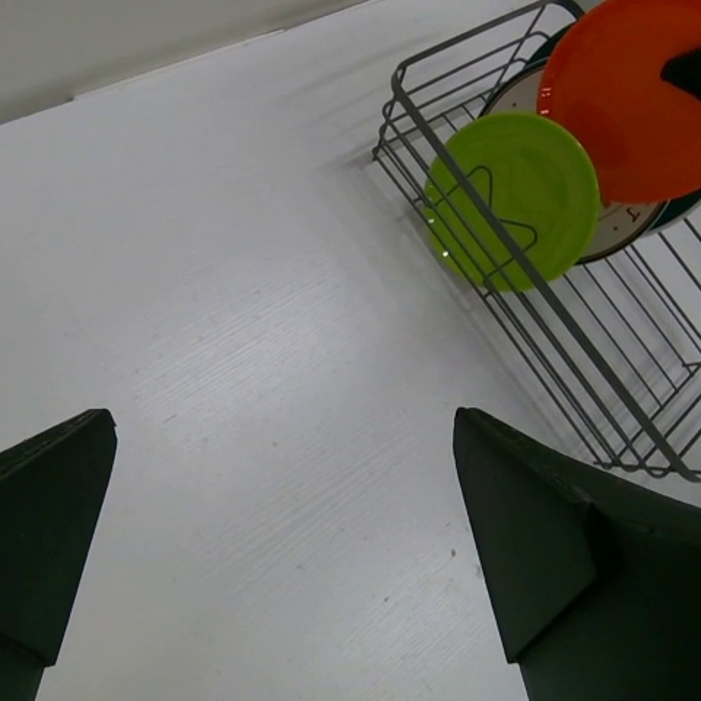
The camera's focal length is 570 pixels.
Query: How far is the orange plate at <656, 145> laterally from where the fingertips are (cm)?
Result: 26.5 cm to the right.
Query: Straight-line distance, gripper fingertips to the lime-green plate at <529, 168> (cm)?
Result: It's 40.0 cm.
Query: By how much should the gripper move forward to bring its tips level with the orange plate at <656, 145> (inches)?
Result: Still 11.7 in.
